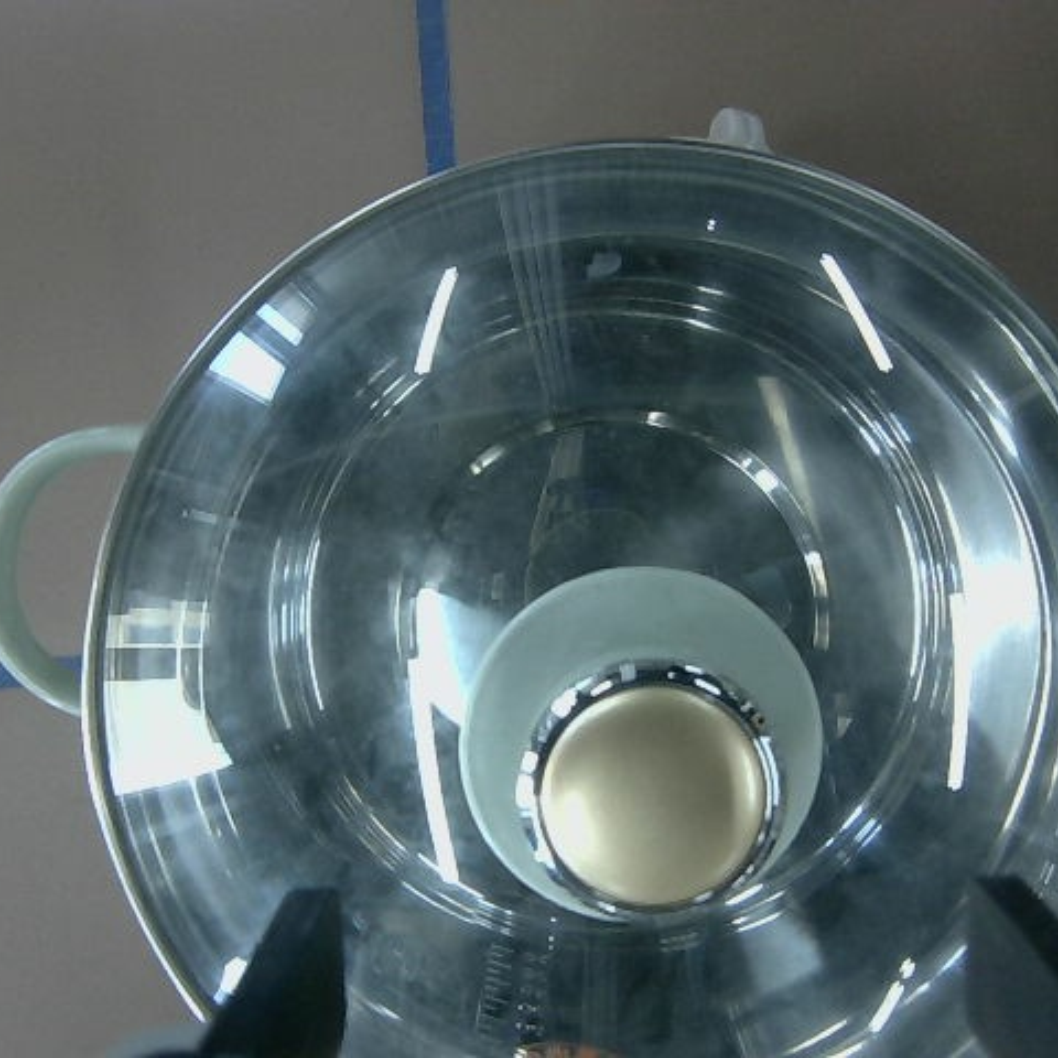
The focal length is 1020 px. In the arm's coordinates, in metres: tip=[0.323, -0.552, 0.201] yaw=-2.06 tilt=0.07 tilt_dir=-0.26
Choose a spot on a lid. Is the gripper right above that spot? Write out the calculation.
Lid: at (371, 560)
Going straight down, the gripper lands at: (644, 889)
Offset right in the picture ~ -0.067 m
Offset up in the picture ~ 0.048 m
Picture right, in the arm's axes = (cos(yaw), sin(yaw)) = (cos(-2.06), sin(-2.06)) = (-0.470, -0.883)
Picture up, in the arm's axes = (-sin(yaw), cos(yaw)) = (0.883, -0.470)
Move = offset right * picture right + offset up * picture up = -0.067 * (-0.470, -0.883) + 0.048 * (0.883, -0.470) = (0.074, 0.037) m
Goal = tip + move = (0.323, -0.552) + (0.074, 0.037) = (0.397, -0.515) m
Distance to move = sqrt(0.074**2 + 0.037**2) = 0.083 m
Lined up (within 0.02 m)? 0.083 >= 0.02, so no
